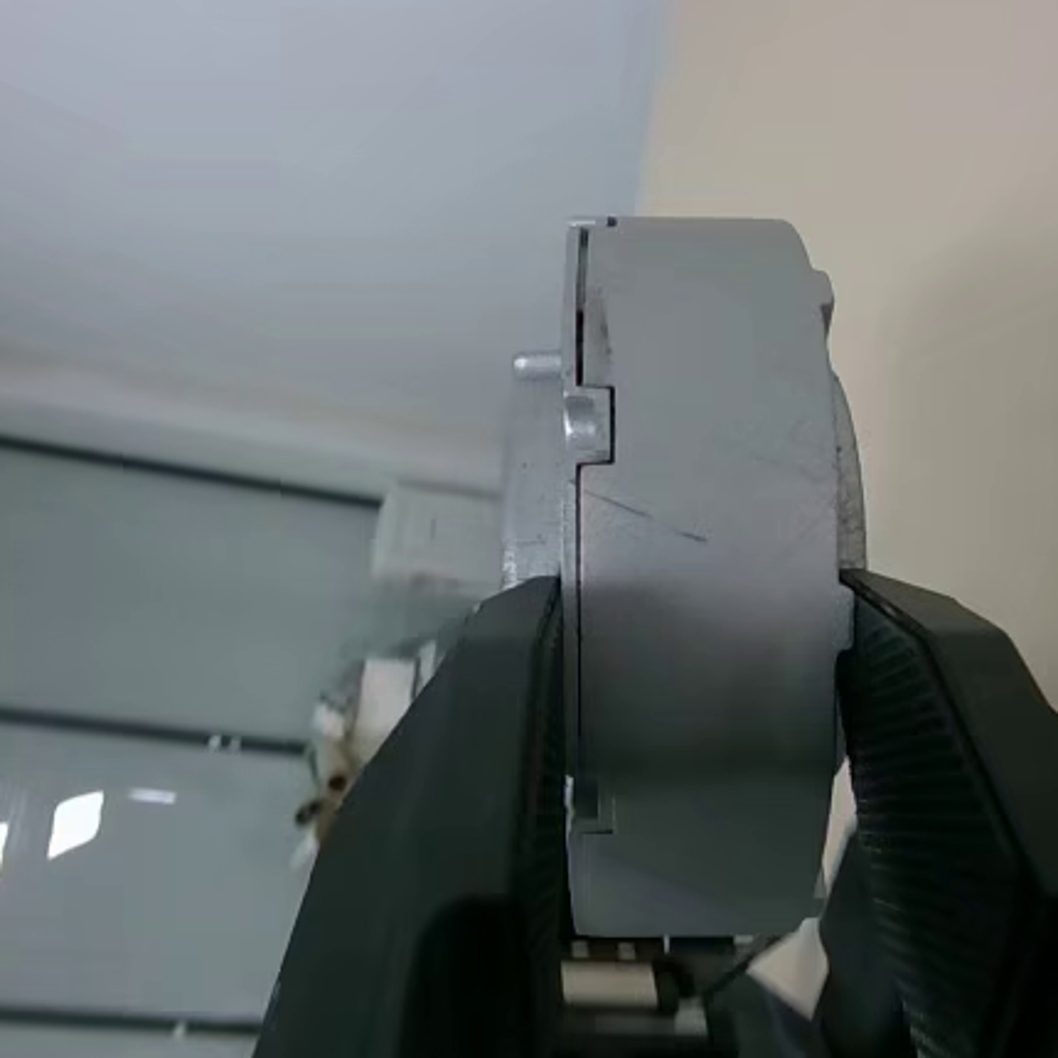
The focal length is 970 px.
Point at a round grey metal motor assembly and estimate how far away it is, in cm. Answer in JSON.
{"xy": [680, 481], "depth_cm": 9.2}
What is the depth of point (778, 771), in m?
0.091
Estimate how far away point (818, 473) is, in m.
0.092
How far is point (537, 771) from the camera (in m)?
0.067
